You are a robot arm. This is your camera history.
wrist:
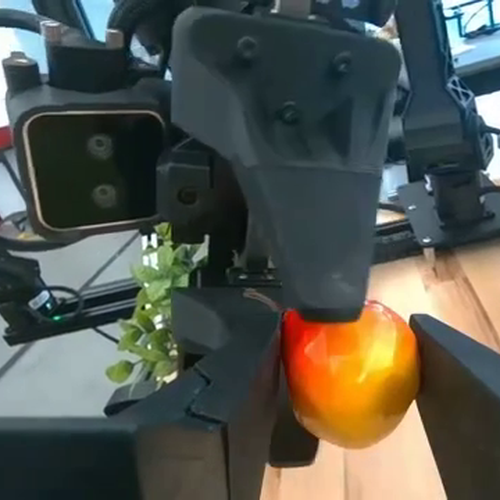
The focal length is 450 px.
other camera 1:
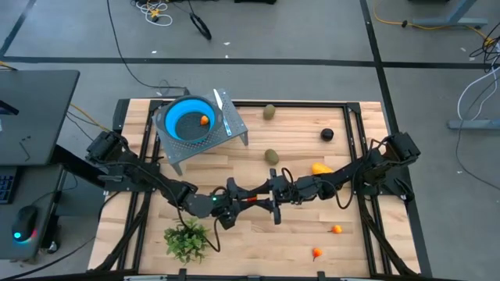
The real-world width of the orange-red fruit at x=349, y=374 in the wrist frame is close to 26 mm.
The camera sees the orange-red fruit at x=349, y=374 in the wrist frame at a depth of 83 mm.
